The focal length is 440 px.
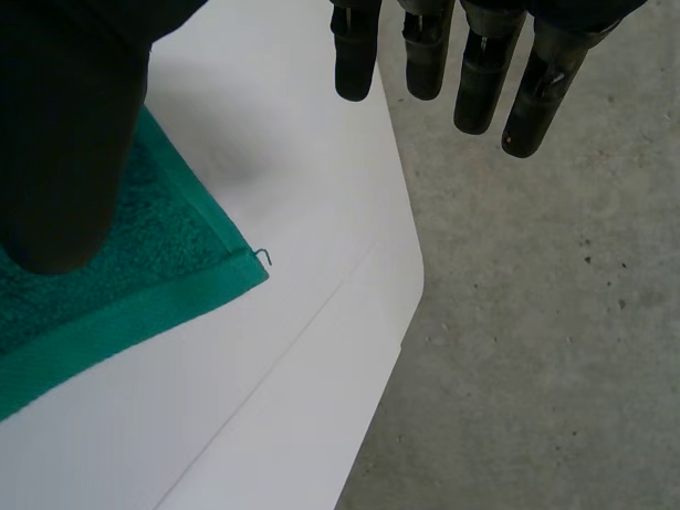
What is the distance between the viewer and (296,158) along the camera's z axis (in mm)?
320

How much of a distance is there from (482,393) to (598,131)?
41.2 cm

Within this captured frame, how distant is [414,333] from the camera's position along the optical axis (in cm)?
68.4

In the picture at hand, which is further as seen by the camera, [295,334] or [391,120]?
[391,120]

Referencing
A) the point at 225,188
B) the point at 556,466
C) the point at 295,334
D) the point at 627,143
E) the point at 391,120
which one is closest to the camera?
the point at 225,188

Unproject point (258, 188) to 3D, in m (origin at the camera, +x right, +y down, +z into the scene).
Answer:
(-0.051, -0.041, 0.270)

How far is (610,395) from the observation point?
604 mm

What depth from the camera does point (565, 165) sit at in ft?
1.690

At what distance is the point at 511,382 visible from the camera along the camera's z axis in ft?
2.147

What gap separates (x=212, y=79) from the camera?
9.57 inches

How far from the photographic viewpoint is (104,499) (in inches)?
6.28

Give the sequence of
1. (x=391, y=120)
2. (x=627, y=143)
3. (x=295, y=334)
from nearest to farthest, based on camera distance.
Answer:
1. (x=295, y=334)
2. (x=627, y=143)
3. (x=391, y=120)

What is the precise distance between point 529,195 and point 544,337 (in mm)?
208

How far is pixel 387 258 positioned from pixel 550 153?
0.778 ft

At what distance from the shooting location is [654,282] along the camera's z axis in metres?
0.529

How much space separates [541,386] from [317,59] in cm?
54.9

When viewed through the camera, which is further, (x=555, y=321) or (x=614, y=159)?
(x=555, y=321)

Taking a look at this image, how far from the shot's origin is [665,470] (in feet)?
2.029

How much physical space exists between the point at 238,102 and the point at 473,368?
55.7 centimetres

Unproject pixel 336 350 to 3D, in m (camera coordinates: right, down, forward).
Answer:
(-0.003, 0.074, 0.338)

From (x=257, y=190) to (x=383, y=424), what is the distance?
0.638m

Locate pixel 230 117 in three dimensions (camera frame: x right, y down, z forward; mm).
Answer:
(-64, -80, 254)

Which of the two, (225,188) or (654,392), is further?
(654,392)
